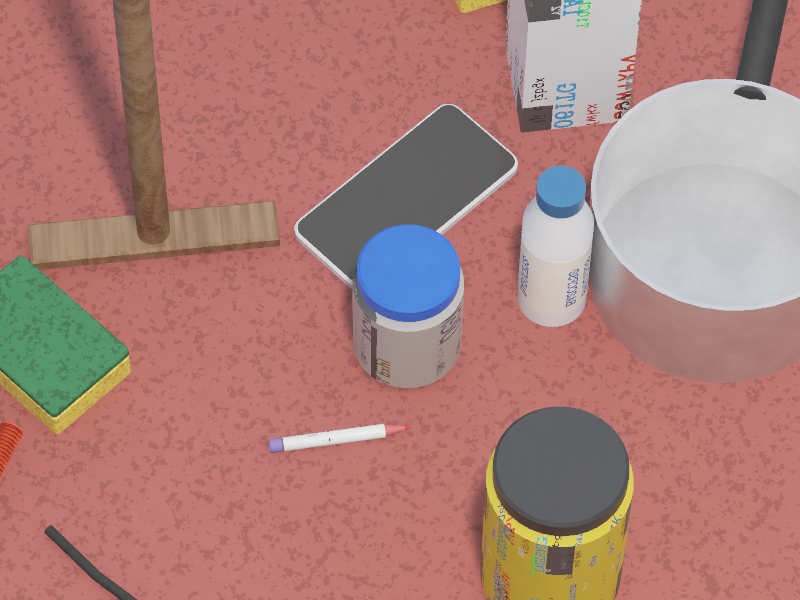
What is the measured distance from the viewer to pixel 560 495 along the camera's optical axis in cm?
204.6

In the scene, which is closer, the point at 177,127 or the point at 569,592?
the point at 569,592

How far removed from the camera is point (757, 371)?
2.245 metres

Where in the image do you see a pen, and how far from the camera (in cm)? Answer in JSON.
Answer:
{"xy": [333, 437], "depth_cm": 222.0}

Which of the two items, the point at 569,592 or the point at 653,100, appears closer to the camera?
the point at 569,592

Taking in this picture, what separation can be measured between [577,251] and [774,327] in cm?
13.0

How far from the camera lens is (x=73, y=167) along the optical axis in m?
2.330

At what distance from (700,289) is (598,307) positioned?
68 millimetres

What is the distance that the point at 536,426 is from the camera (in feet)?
6.789

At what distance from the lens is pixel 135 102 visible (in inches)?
84.45

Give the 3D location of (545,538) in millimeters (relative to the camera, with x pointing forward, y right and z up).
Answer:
(2052, 84, -137)

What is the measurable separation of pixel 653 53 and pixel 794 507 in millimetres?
348

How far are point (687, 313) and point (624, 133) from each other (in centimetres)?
13.7

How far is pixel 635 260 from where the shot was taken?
2.292 meters

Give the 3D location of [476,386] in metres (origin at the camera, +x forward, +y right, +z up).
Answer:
(2.249, 0.048, -0.055)

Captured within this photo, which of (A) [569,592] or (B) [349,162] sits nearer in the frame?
(A) [569,592]

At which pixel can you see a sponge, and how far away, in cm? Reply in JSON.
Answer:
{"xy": [53, 348], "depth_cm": 222.8}

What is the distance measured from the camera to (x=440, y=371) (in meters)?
2.237

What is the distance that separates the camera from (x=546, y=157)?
7.666 ft
